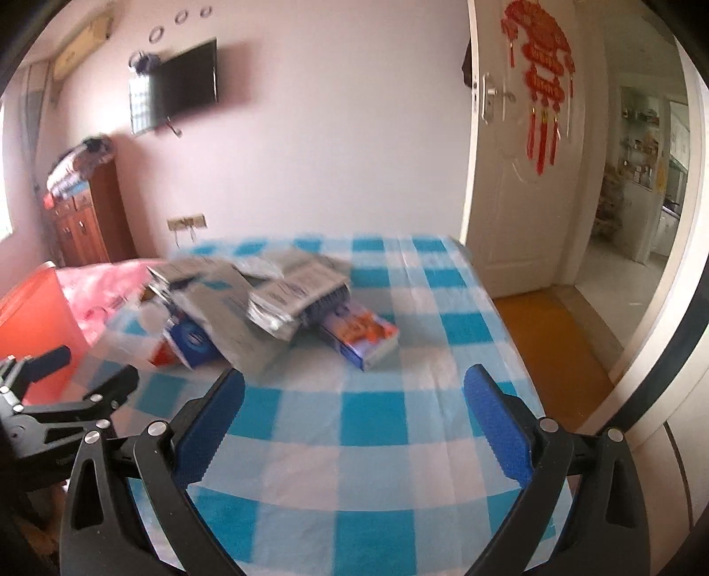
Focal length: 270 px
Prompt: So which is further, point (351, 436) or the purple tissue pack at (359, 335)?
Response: The purple tissue pack at (359, 335).

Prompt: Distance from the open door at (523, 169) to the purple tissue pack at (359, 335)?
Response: About 115.8 cm.

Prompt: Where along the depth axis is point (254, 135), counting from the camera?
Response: About 123.5 cm.

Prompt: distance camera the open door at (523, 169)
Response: About 94.7 cm.

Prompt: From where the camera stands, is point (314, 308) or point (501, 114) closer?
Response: Point (314, 308).

